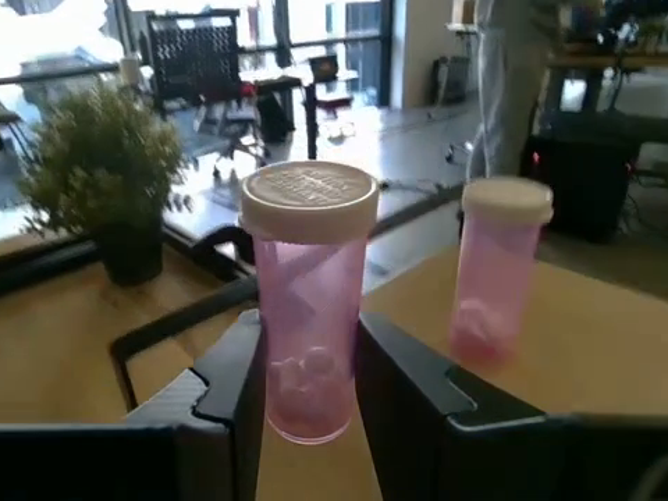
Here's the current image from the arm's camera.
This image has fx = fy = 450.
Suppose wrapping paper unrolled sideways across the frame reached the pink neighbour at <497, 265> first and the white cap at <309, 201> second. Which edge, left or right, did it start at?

Right

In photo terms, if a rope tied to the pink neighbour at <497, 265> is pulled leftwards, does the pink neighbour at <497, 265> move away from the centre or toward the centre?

Toward the centre

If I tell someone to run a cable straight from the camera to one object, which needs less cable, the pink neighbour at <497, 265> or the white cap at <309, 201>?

The white cap

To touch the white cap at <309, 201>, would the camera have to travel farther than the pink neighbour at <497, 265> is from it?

No

